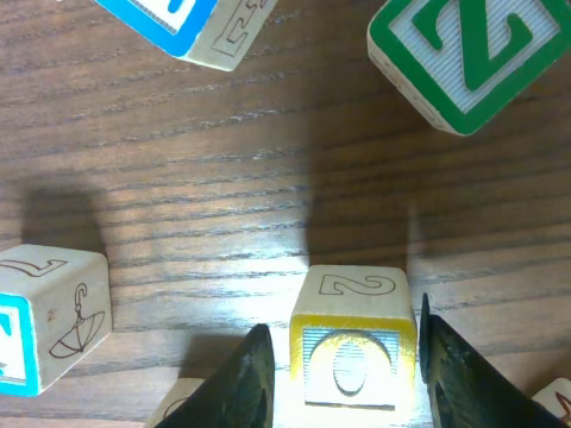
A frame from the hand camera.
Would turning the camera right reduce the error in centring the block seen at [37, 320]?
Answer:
No
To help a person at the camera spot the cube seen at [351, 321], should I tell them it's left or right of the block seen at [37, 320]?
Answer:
Right
